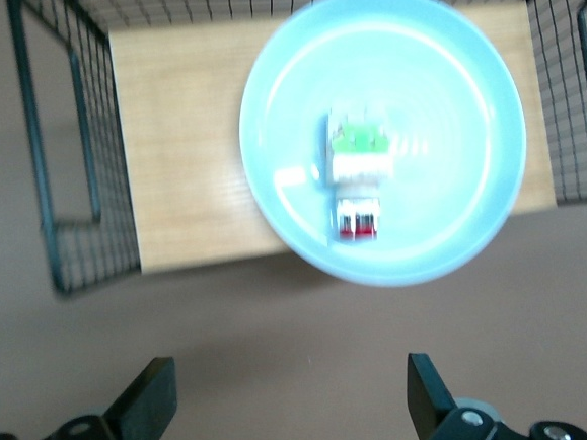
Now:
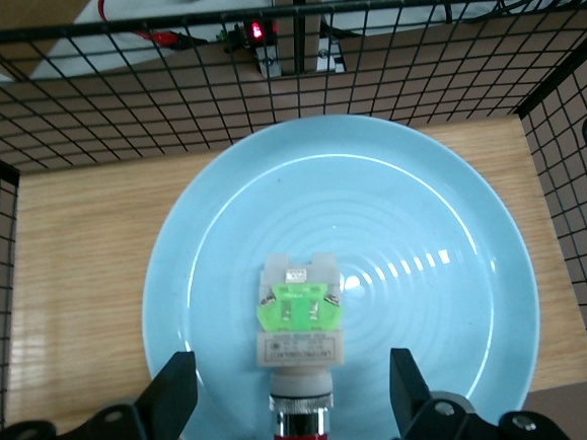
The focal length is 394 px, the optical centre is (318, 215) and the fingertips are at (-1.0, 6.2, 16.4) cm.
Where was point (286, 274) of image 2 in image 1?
[348, 116]
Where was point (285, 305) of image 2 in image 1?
[350, 135]
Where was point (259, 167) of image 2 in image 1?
[319, 33]
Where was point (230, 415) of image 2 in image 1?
[306, 221]
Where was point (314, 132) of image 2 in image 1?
[365, 5]
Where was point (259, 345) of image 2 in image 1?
[332, 164]
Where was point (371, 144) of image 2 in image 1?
[409, 20]
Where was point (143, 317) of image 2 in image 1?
[242, 147]
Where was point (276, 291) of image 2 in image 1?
[343, 125]
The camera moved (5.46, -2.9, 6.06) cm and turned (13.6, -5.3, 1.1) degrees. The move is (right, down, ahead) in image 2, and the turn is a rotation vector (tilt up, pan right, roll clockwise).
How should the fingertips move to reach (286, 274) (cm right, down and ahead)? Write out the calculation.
Same point in image 1: (348, 116)
Lens distortion: small
Without the rotation = (348, 116) rotated by (-13.6, 5.3, -1.1) degrees = (383, 210)
Shift in x = 383 - 286 = 97 px
Pixels from centre = 383 - 318 = 65 px
Depth = (focal length · move right - pixels from centre · move ahead) / shift = (394 · 5.46 - 65 · 6.06) / 97 = (2151.24 - 393.9) / 97 = 1757.34 / 97 = 18.1 cm
Right of the camera = (x - centre x) · depth / focal length = (286 - 318) · 18.1 / 394 = -1.5 cm
Down from the camera = (y - centre y) · depth / focal length = (274 - 215) · 18.1 / 394 = 2.7 cm
Offset = (right, down, depth) - fingertips = (-1.5, 2.7, 18.1) - (-1.0, 6.2, 16.4) = (-0.5, -3.5, 1.7) cm
Is that point where the fingertips would close? no
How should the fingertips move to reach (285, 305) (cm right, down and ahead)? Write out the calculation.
Same point in image 1: (350, 135)
Lens distortion: small
Without the rotation = (350, 135) rotated by (-13.6, 5.3, -1.1) degrees = (386, 228)
Shift in x = 386 - 285 = 101 px
Pixels from centre = 386 - 318 = 68 px
Depth = (focal length · move right - pixels from centre · move ahead) / shift = (394 · 5.46 - 68 · 6.06) / 101 = (2151.24 - 412.08) / 101 = 1739.16 / 101 = 17.2 cm
Right of the camera = (x - centre x) · depth / focal length = (285 - 318) · 17.2 / 394 = -1.4 cm
Down from the camera = (y - centre y) · depth / focal length = (305 - 215) · 17.2 / 394 = 3.9 cm
Offset = (right, down, depth) - fingertips = (-1.4, 3.9, 17.2) - (-1.0, 6.2, 16.4) = (-0.4, -2.3, 0.8) cm
Is that point where the fingertips would close? no
